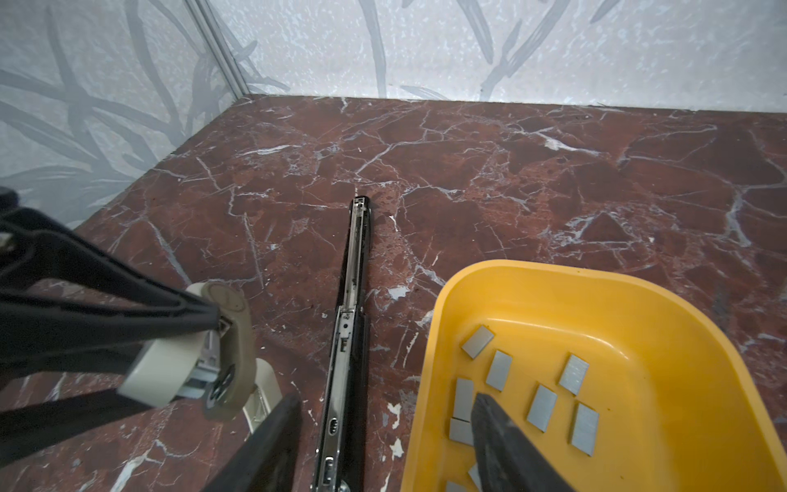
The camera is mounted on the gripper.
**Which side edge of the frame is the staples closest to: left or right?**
Right

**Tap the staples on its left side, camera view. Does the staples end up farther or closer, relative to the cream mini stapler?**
Farther

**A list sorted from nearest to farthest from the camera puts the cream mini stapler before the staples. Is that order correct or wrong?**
Correct

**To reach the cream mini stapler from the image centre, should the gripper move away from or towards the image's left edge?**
Towards

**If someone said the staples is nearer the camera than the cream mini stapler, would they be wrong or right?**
Wrong

